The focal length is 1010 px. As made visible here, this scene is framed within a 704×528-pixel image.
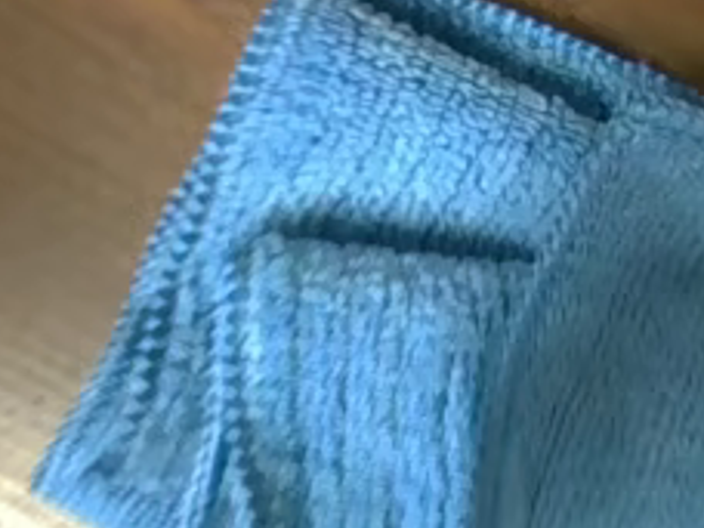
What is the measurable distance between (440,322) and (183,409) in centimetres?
4.6

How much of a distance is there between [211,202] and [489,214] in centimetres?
4.3

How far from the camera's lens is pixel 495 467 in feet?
0.470

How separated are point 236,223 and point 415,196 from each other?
0.028 metres

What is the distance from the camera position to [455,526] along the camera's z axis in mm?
143

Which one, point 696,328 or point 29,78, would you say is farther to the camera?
point 29,78

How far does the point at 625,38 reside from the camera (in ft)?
0.552

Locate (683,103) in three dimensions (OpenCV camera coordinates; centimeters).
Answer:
(5.0, -2.4, 14.9)

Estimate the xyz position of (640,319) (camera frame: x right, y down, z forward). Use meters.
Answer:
(0.043, 0.008, 0.145)

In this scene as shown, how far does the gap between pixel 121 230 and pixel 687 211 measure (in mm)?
93

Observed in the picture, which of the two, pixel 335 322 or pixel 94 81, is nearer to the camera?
pixel 335 322

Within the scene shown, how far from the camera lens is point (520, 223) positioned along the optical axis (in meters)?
0.153

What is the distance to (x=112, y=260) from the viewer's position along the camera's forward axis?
177 millimetres

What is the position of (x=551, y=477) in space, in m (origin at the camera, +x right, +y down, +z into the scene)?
(0.030, 0.031, 0.144)

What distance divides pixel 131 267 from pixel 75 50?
3.6 centimetres

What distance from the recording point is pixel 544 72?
0.163 meters

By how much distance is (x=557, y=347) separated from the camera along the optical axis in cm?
14.6

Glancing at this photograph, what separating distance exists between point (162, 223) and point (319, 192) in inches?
1.15

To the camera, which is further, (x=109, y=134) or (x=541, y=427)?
(x=109, y=134)

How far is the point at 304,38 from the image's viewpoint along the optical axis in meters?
0.152

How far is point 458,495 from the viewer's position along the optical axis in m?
0.143
